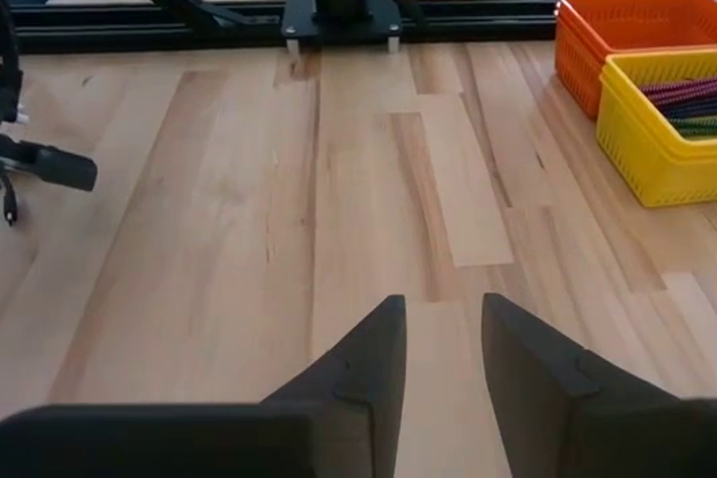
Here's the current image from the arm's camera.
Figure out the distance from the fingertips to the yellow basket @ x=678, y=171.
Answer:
259 millimeters
